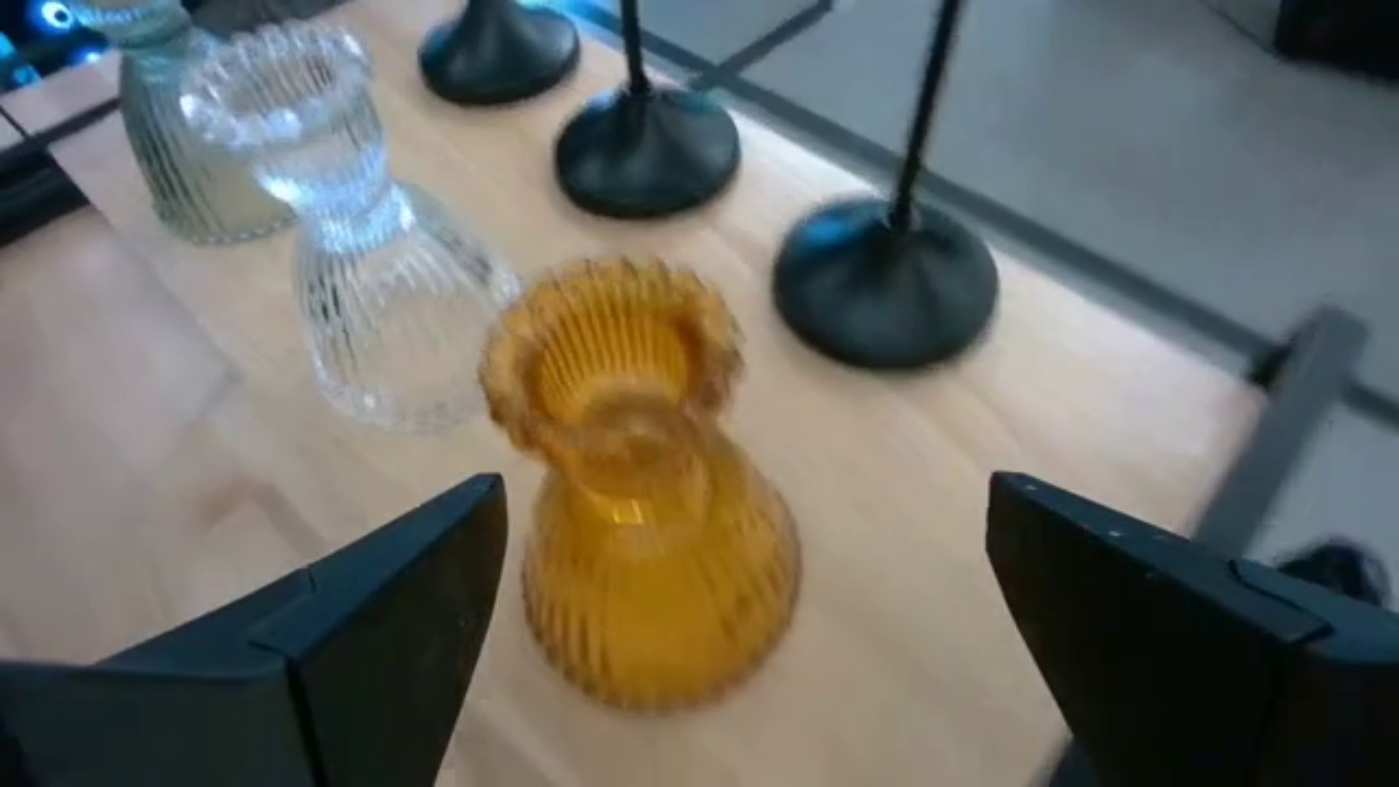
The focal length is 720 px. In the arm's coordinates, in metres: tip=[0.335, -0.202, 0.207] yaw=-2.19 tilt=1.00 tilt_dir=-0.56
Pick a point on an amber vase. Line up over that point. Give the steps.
Amber vase: pixel (663, 558)
Going straight down, the gripper lands at: (768, 639)
Gap right in the image ≈ -0.020 m
Gap up in the image ≈ 0.009 m
Image right, in the arm's axes = (cos(yaw), sin(yaw)) = (cos(-2.19), sin(-2.19)) = (-0.580, -0.814)
Image up, in the arm's axes = (-sin(yaw), cos(yaw)) = (0.814, -0.580)
Move = gap right × image right + gap up × image up = -0.020 × (-0.580, -0.814) + 0.009 × (0.814, -0.580) = (0.019, 0.011) m
Goal = tip + move = (0.335, -0.202) + (0.019, 0.011) = (0.354, -0.191) m
Length of the move = √(0.019² + 0.011²) = 0.022 m
Lined up to begin with (within 0.02 m)? 0.022 ≥ 0.02, so no
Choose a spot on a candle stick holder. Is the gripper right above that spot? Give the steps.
Candle stick holder: pixel (648, 143)
Going straight down, the gripper lands at: (768, 639)
Gap right in the image ≈ -0.031 m
Gap up in the image ≈ 0.162 m
Image right, in the arm's axes = (cos(yaw), sin(yaw)) = (cos(-2.19), sin(-2.19)) = (-0.580, -0.814)
Image up, in the arm's axes = (-sin(yaw), cos(yaw)) = (0.814, -0.580)
Move = gap right × image right + gap up × image up = -0.031 × (-0.580, -0.814) + 0.162 × (0.814, -0.580) = (0.150, -0.069) m
Goal = tip + move = (0.335, -0.202) + (0.150, -0.069) = (0.485, -0.271) m
Length of the move = √(0.150² + (-0.069)²) = 0.165 m
Lined up (within 0.02 m)? 0.165 ≥ 0.02, so no
